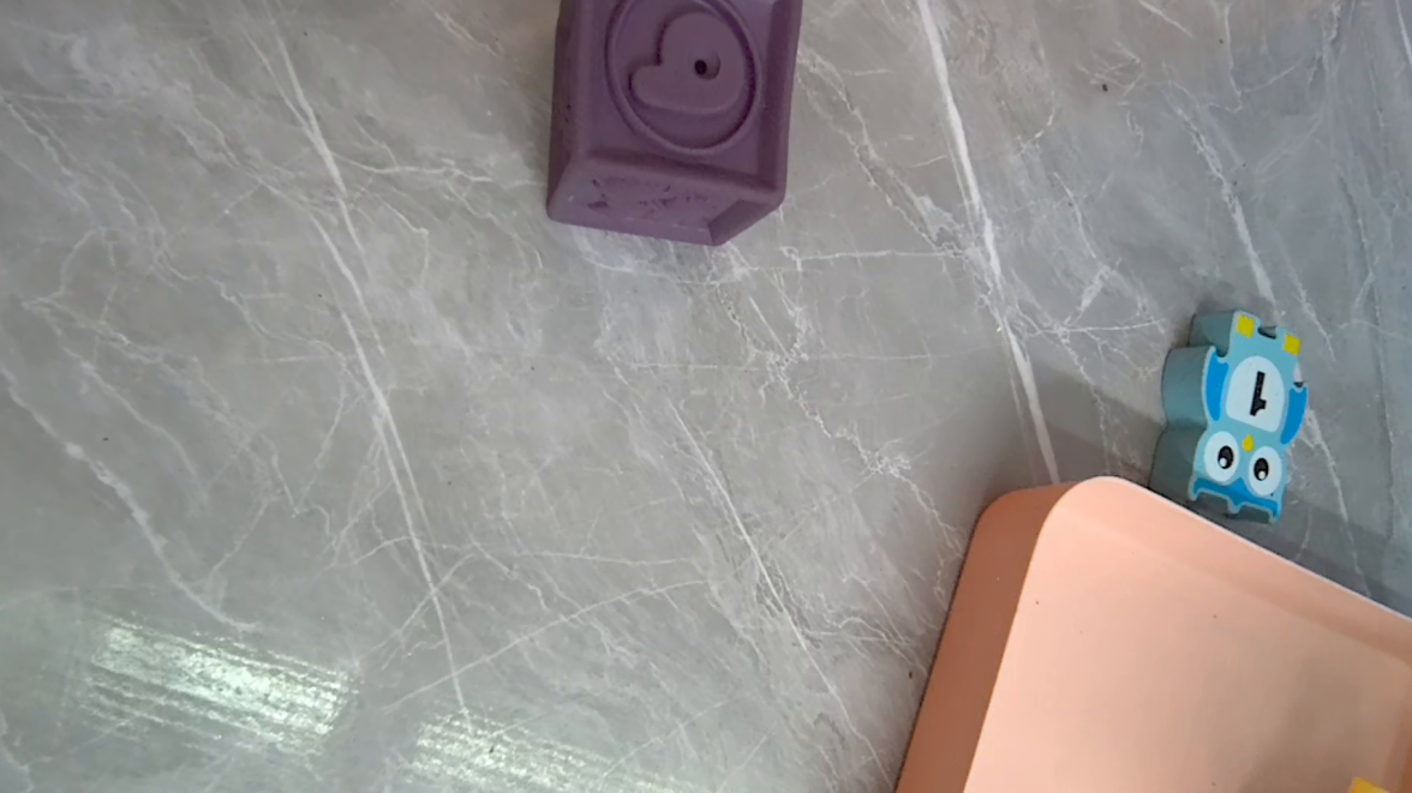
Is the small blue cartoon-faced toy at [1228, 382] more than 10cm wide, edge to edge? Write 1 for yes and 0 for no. 0
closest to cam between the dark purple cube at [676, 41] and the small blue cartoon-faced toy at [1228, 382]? dark purple cube
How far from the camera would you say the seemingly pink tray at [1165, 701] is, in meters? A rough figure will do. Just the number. 0.32
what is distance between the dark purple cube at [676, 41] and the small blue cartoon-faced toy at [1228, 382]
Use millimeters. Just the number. 235
